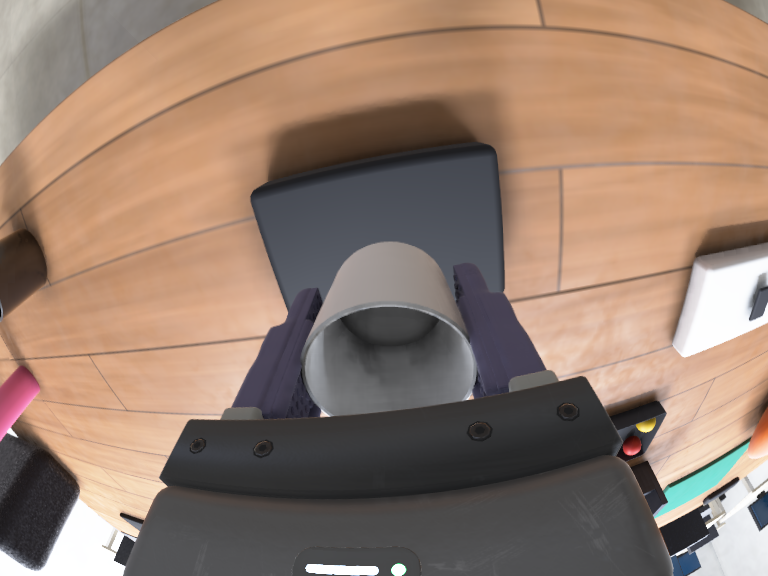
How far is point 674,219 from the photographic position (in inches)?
10.01

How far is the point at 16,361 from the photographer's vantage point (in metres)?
0.409

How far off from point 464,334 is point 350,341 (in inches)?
2.80

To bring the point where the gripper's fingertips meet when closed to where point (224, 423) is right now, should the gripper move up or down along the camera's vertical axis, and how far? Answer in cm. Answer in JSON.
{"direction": "down", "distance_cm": 2.5}

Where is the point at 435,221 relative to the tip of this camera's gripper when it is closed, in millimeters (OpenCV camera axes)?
(33, -53, 76)

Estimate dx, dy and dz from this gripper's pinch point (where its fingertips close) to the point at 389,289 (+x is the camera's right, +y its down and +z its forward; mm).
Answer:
(-1, -6, -51)

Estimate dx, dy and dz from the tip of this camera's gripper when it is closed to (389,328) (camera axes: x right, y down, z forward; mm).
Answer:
(0, 13, 7)

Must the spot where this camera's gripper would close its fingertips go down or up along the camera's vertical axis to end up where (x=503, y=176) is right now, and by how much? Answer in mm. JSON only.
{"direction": "up", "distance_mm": 96}

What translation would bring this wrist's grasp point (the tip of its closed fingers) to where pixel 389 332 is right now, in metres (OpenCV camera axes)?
(0.000, 0.015, 0.009)

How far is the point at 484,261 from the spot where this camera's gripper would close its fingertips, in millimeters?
118

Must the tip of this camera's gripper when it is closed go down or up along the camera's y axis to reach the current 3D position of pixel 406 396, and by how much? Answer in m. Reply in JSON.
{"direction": "down", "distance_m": 0.039}

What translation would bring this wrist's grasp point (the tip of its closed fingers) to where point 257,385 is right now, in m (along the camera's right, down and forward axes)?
(-0.041, 0.023, -0.059)

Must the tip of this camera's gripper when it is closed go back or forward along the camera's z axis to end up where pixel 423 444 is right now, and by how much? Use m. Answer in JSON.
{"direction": "back", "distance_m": 0.097}

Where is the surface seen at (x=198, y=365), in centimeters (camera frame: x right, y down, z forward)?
(-22.3, 9.3, 35.7)

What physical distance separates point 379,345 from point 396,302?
7.5cm

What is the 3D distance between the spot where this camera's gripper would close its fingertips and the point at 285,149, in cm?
16.8

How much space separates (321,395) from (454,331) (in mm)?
59

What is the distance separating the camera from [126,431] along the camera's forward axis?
1.496 ft

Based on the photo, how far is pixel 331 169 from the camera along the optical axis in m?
0.220

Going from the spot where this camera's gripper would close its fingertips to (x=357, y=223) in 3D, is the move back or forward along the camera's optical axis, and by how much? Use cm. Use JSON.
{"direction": "forward", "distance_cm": 7.8}
